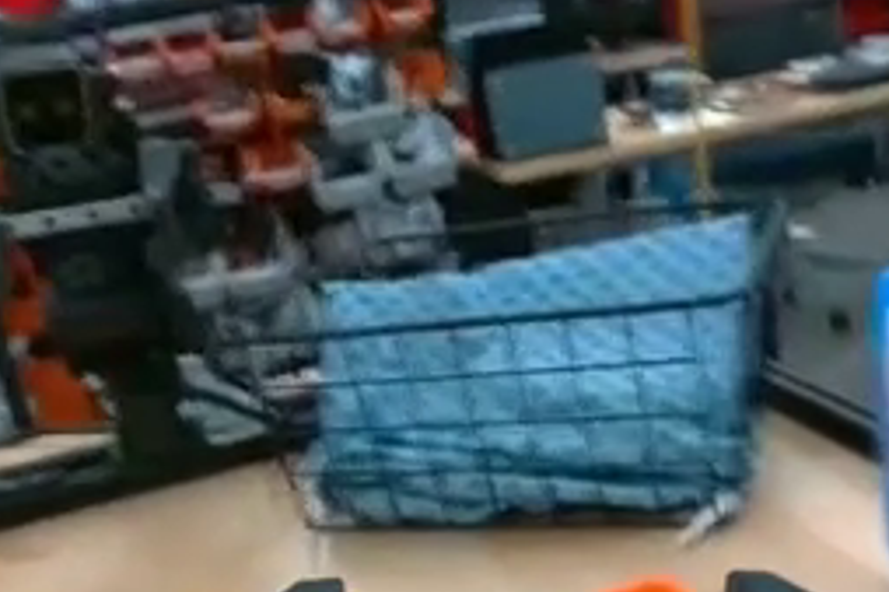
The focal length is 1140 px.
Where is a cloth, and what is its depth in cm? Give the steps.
Pixel: (537, 380)
Endpoints: (322, 386), (752, 362)
Span in the image = √((752 - 322)² + (386 - 362)²) = 431 px
Real span ≈ 22.5 cm
Distance from the camera = focal length × real span / span in the image = 1140 × 22.5 / 431 = 59.5 cm
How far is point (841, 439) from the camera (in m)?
0.62
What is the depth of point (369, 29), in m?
2.32
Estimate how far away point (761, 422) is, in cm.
66.6
